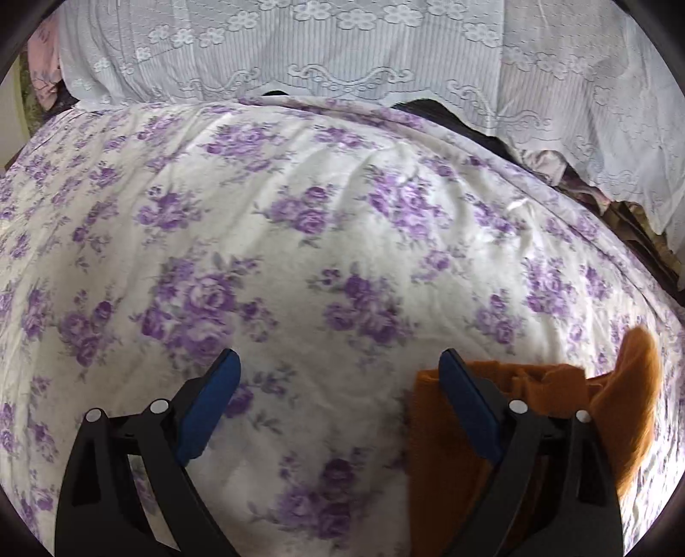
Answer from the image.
**When you look at this photo, can you tell me which of the two, the point at (445,194) or the point at (278,404), is positioned farther away from the camera that took it?**
point at (445,194)

**Is the point at (234,471) or the point at (143,423) the nearer one?**
point at (143,423)

**For this image, is the camera closer to the point at (260,144) or not, when compared with the point at (184,301)?**
no

**How distant is the point at (143,423) from the point at (456,456) (centimeters)?**
12.9

**what depth is the point at (456,456) at
Measure in centimeters.**
9.6

**how far the point at (445,194) from the point at (234,471)
Measure in centimeters.**
24.7

